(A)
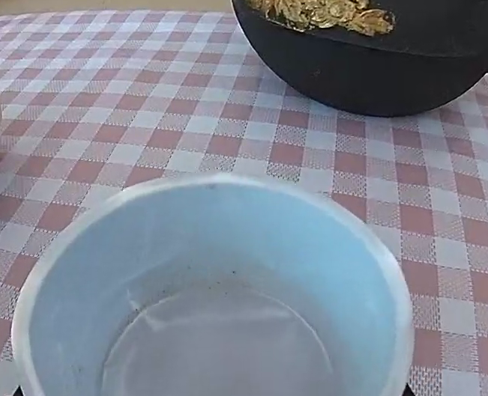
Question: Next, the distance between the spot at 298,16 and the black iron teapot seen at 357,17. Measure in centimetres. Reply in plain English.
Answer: They're about 2.6 centimeters apart.

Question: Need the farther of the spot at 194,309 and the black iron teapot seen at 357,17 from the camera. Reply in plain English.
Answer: the black iron teapot seen at 357,17

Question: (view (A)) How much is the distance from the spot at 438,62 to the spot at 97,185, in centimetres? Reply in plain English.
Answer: I get 15.7 centimeters.

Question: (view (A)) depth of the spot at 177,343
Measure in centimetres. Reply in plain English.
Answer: About 13.5 centimeters from the camera.

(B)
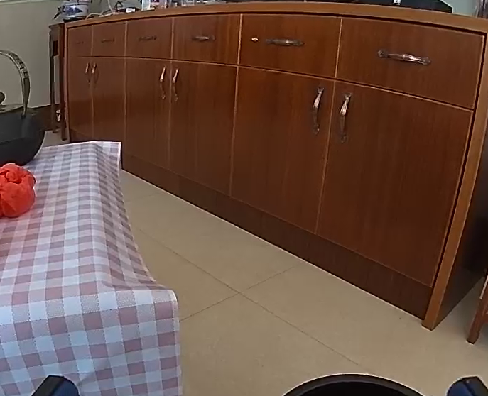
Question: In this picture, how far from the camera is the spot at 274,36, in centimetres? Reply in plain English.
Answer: Close to 121.9 centimeters.

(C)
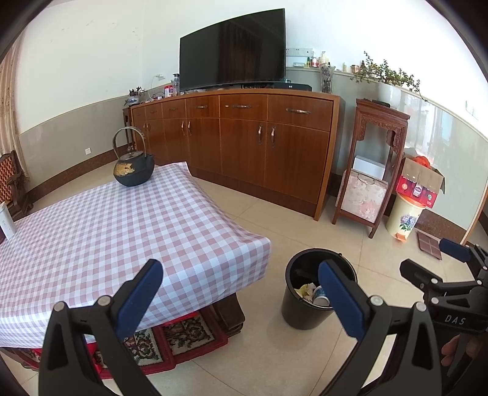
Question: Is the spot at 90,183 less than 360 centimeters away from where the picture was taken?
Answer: yes

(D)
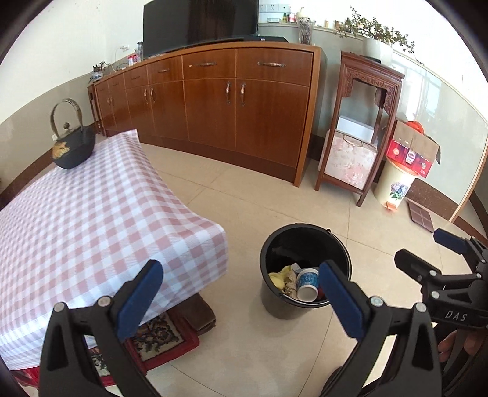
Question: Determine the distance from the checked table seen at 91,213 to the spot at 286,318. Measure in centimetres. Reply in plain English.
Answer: My estimate is 58.8 centimeters.

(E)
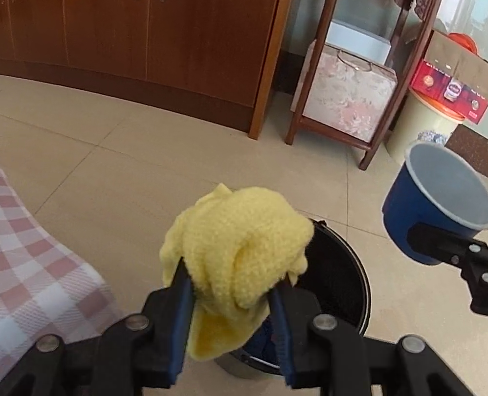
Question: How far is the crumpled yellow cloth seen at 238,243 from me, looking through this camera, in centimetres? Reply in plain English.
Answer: It's about 9.8 centimeters away.

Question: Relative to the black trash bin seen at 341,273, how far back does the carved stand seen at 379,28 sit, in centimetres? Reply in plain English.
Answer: by 52.1 centimeters

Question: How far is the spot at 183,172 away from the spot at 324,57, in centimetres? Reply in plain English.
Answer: Straight line: 53.3 centimeters.

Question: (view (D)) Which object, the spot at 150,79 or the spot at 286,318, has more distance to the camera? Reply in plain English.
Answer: The spot at 150,79, it's more distant.

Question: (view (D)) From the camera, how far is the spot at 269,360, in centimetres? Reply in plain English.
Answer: 41.9 centimeters, roughly.

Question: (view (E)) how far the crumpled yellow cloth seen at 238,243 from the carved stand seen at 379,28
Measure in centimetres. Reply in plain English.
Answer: It's about 123.0 centimeters.

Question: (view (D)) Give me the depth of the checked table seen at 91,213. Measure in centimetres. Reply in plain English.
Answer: Close to 22.4 centimeters.

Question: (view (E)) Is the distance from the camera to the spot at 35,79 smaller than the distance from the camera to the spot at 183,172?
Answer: no

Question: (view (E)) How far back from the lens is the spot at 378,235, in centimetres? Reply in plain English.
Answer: It's 79.8 centimeters away.

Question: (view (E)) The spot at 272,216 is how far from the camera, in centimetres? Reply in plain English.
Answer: The spot at 272,216 sits about 10.4 centimeters away.

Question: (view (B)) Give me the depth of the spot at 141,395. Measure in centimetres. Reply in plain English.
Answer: The camera is 36.7 centimeters from the spot at 141,395.

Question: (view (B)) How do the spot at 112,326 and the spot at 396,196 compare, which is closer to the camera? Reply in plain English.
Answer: Looks like the spot at 112,326.

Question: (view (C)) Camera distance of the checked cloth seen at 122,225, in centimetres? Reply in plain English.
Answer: Maybe 36.7 centimeters.

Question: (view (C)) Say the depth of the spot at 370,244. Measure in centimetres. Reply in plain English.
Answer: Roughly 91.4 centimeters from the viewpoint.

